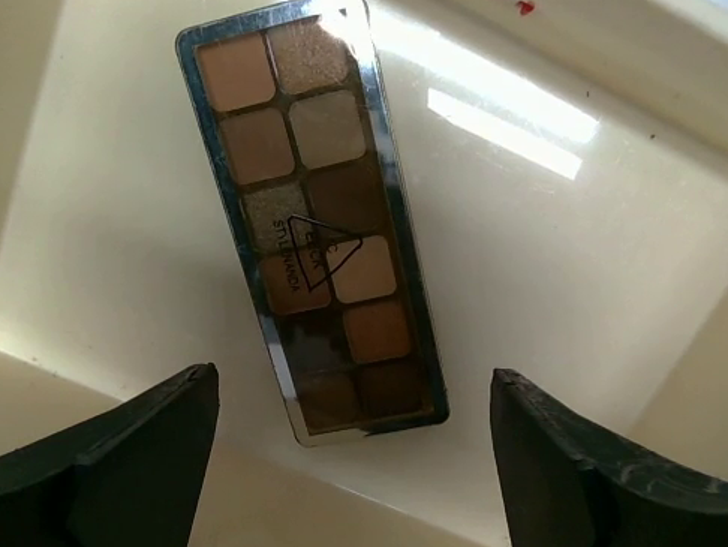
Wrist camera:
* **the palette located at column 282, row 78 L-R distance from jaws:** 2.0 centimeters left
* **the palette forward distance from tips along the approach axis:** 6.8 centimeters
